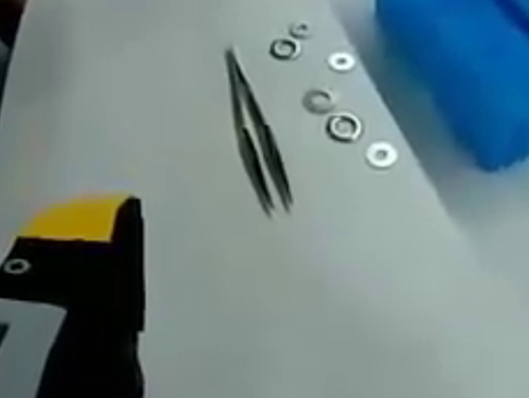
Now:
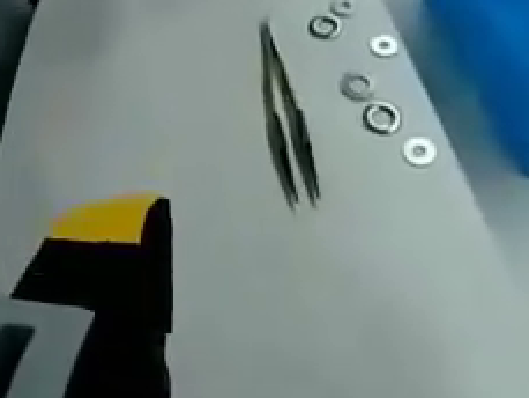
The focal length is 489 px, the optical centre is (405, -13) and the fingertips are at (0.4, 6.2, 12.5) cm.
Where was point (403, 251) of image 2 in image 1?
[373, 247]
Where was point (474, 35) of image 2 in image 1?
[425, 46]
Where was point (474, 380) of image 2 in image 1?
[453, 365]
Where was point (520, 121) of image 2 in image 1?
[474, 120]
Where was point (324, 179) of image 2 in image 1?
[295, 187]
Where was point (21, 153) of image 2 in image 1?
[9, 185]
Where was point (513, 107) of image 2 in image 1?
[466, 108]
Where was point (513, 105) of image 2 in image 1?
[466, 106]
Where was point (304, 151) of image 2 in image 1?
[275, 163]
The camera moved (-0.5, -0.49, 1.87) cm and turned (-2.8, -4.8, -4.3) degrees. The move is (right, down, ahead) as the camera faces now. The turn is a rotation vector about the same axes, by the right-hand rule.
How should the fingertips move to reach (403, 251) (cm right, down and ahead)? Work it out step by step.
Same point in image 1: (373, 247)
Lens distortion: large, but it mostly cancels out here
Corrected for the turn = (373, 247) rotated by (2.8, 4.8, 4.3) degrees = (396, 215)
Shift in y = 215 − 251 = -36 px
Pixels from centre = 215 − (-13) = 228 px
Depth = (focal length × move down − pixels from centre × move ahead) ÷ shift = (489 × (-0.49) − 228 × 1.87) ÷ (-36) = (-239.61 − 426.36) ÷ (-36) = -665.97 ÷ (-36) = 18.5 cm
Right of the camera ≈ -0.1 cm
Down from the camera ≈ 11.1 cm
From the fingertips = (right, down, depth) − fingertips = (-0.1, 11.1, 18.5) − (0.4, 6.2, 12.5) = (-0.5, 4.9, 6.0) cm
Between the fingers? no
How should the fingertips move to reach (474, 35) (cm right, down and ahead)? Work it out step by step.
Same point in image 1: (425, 46)
Lens distortion: too large to triangulate
Estimated depth ≈ 25.9 cm
Right of the camera = (x − centre x) × depth ÷ focal length = (474 − 405) × 25.9 ÷ 489 = 3.7 cm
Down from the camera = (y − centre y) × depth ÷ focal length = (35 − (-13)) × 25.9 ÷ 489 = 2.5 cm
From the fingertips = (right, down, depth) − fingertips = (3.7, 2.5, 25.9) − (0.4, 6.2, 12.5) = (3.3, -3.7, 13.4) cm
Between the fingers? no
